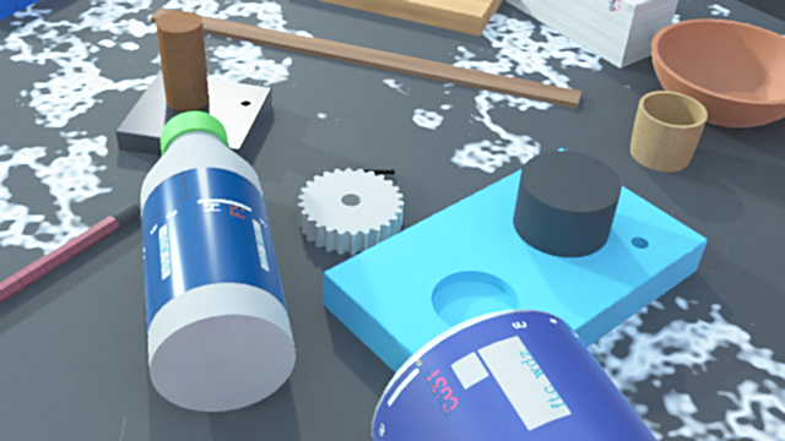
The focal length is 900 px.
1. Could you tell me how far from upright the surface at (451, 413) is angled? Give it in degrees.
49
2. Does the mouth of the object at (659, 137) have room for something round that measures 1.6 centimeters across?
Yes.
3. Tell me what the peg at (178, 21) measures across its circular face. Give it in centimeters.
2.2
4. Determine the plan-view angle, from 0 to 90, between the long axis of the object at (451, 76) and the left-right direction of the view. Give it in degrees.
17
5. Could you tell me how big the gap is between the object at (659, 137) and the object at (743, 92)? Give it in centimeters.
0.6
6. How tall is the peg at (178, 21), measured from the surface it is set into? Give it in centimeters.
4.4
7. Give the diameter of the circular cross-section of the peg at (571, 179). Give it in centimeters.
4.2
